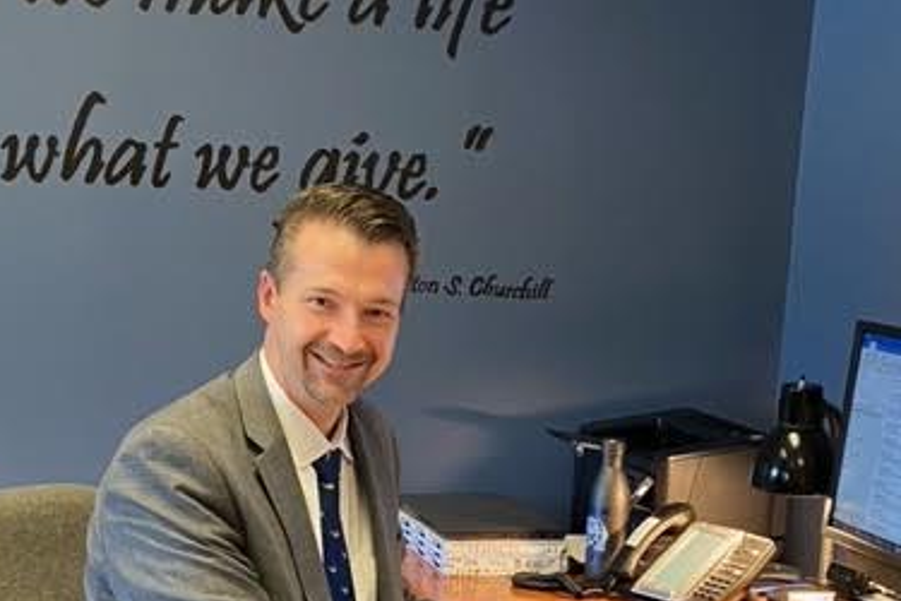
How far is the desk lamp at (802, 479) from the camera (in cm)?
260.0
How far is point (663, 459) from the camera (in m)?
2.877
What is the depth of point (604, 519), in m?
2.736
